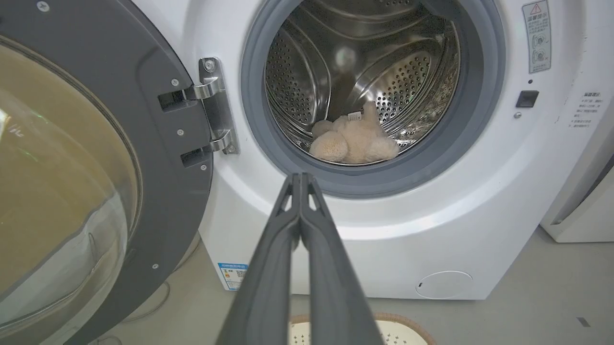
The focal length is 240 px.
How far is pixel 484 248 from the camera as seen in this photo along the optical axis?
41.9 centimetres

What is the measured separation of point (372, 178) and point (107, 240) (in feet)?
1.196

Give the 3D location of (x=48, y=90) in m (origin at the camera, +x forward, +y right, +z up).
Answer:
(0.181, -0.204, 0.061)

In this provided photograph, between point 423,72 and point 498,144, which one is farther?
point 423,72

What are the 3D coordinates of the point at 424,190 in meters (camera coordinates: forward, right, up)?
(0.386, 0.201, -0.040)

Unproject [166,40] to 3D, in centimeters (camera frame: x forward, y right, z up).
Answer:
(25.8, -15.1, 14.0)

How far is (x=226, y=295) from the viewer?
1.963 ft

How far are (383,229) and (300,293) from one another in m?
0.267

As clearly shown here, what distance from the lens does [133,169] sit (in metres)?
0.262

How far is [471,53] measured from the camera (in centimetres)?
29.8

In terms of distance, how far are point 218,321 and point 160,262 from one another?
30.2 cm

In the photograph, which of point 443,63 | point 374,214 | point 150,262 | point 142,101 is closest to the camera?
point 142,101

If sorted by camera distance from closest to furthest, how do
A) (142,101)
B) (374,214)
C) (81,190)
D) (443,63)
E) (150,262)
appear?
(81,190) < (142,101) < (150,262) < (374,214) < (443,63)

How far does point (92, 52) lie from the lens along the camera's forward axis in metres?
0.205

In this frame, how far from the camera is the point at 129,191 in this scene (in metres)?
0.253

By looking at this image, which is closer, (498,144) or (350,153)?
(498,144)

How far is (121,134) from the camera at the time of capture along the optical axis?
0.243 metres

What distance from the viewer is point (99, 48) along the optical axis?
20.8 cm

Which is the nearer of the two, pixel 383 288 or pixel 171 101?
pixel 171 101

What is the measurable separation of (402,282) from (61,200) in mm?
558

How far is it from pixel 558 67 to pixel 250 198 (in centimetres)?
46.2

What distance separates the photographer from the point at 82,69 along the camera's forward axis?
20.5cm

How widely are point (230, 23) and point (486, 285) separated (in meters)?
0.670
